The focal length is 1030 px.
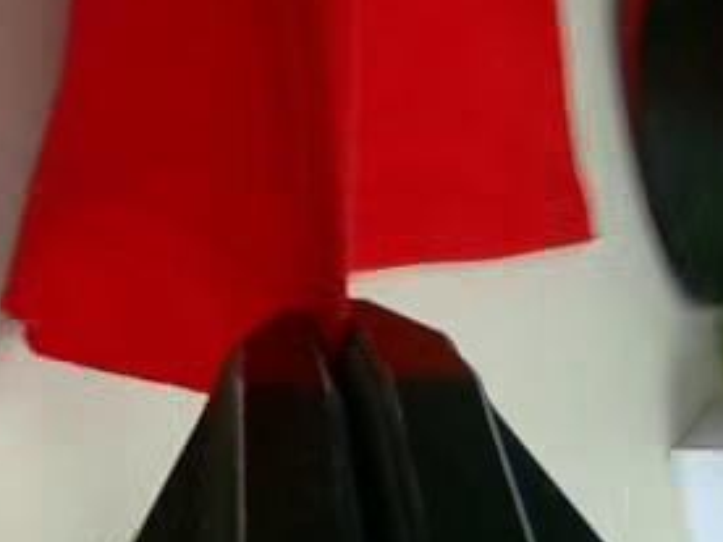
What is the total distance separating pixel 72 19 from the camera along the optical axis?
0.146 m

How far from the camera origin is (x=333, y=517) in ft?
0.216

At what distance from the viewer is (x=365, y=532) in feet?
0.223

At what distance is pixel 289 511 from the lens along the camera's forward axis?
0.066 m

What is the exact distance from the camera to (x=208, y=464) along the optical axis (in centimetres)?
7.0

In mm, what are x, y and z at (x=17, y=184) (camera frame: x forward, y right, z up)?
(135, -47, 12)

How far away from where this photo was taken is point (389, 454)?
0.070m

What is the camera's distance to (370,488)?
0.229 feet

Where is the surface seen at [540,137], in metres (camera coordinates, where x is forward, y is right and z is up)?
(0.326, 0.054, 0.042)

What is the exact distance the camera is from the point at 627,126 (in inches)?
16.72

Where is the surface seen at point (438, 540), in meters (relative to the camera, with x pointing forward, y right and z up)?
(0.065, 0.004, -0.016)

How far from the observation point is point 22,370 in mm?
134
